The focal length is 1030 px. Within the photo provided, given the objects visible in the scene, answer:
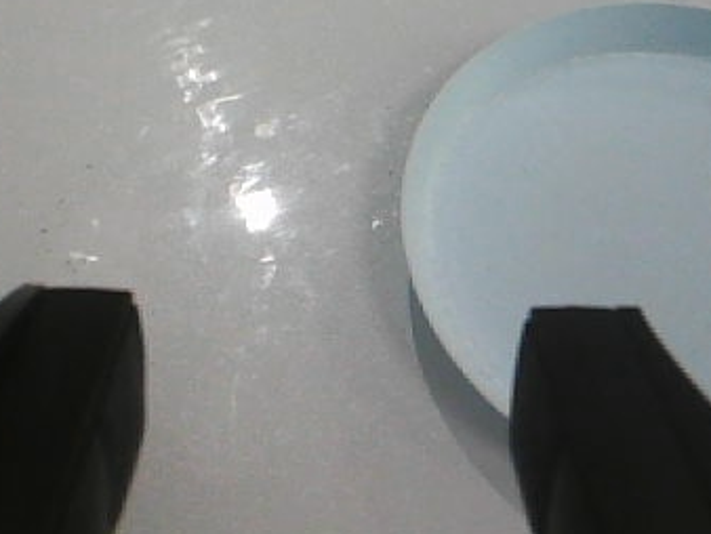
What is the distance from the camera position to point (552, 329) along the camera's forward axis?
109mm

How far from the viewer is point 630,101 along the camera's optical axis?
1.267 feet

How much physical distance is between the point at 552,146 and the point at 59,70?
7.54 inches

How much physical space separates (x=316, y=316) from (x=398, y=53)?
0.379 feet

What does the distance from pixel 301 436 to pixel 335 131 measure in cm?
11.5

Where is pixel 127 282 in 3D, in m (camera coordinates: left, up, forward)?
(0.078, -0.005, 0.355)

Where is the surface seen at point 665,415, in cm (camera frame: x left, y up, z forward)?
(-2.8, -1.3, 9.6)

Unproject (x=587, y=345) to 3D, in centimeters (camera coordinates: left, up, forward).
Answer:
(-2.3, -0.8, 10.6)

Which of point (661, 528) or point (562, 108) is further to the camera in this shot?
point (562, 108)

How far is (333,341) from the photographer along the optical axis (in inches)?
13.57

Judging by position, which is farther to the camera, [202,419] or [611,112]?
[611,112]

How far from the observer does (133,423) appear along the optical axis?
0.110 meters

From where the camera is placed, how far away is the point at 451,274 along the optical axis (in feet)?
1.165

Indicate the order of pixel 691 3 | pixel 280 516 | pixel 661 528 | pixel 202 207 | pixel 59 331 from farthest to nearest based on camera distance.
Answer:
1. pixel 691 3
2. pixel 202 207
3. pixel 280 516
4. pixel 59 331
5. pixel 661 528

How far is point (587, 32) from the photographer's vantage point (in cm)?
39.4

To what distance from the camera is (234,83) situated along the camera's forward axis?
15.45 inches

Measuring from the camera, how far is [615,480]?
8.9cm

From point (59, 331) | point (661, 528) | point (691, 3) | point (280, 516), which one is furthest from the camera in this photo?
point (691, 3)

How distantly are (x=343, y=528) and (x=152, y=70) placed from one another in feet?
0.614

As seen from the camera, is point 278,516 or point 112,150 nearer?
point 278,516

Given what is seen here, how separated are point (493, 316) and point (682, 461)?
257mm

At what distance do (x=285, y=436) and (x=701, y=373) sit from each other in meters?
0.133

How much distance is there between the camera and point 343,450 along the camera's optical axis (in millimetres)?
329
